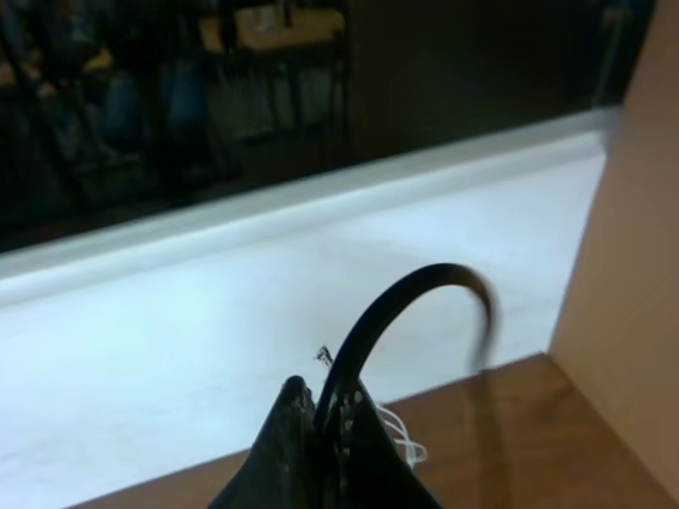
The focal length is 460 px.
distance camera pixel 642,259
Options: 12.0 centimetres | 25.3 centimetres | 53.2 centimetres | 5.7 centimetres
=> 53.2 centimetres
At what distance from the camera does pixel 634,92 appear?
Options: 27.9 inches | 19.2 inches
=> 19.2 inches
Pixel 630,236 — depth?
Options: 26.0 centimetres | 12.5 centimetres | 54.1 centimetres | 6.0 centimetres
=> 54.1 centimetres
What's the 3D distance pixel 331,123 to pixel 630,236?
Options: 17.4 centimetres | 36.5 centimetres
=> 36.5 centimetres
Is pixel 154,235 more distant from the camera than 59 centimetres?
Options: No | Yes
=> No
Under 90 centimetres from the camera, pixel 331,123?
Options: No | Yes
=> Yes
